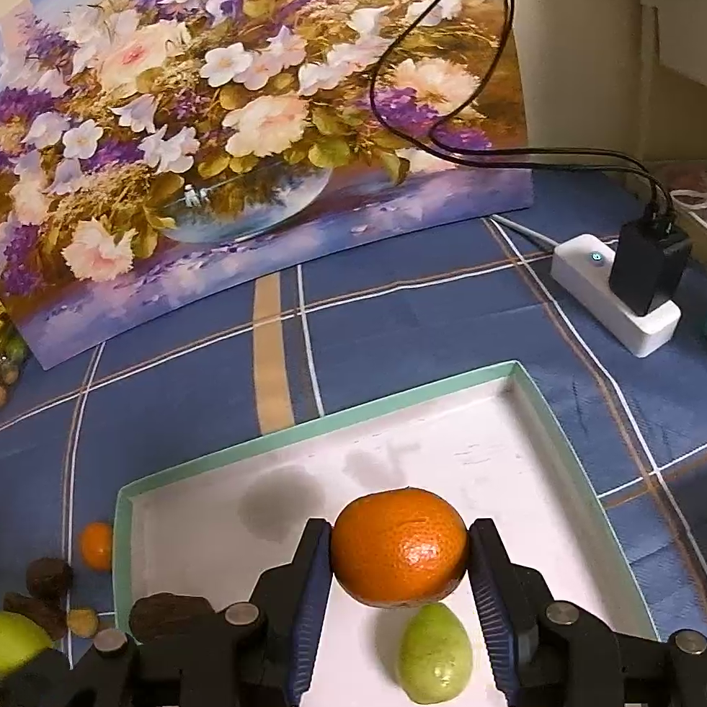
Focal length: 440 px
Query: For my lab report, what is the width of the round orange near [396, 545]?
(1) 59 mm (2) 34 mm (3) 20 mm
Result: (2) 34 mm
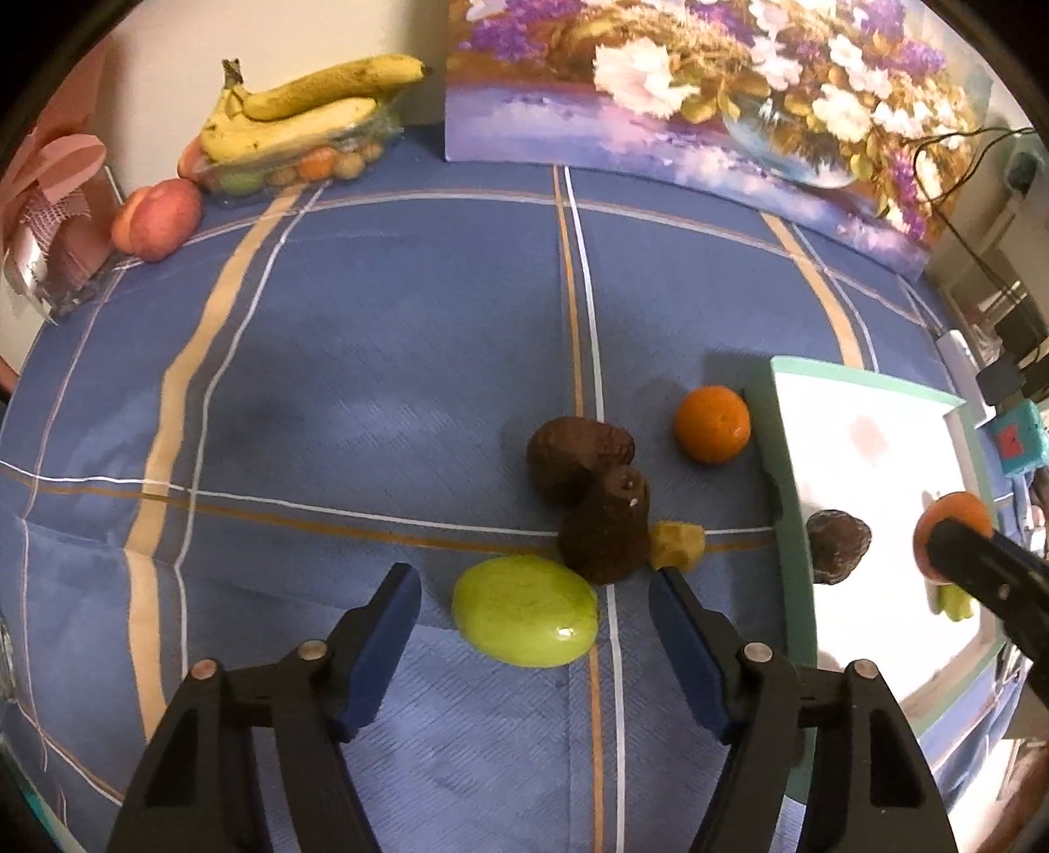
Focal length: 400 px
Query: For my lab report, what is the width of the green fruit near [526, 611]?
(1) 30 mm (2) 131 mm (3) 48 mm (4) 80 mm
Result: (3) 48 mm
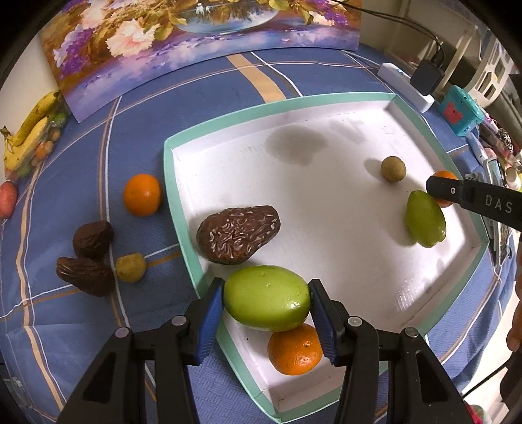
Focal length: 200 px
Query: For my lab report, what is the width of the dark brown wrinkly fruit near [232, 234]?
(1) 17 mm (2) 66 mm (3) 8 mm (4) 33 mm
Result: (4) 33 mm
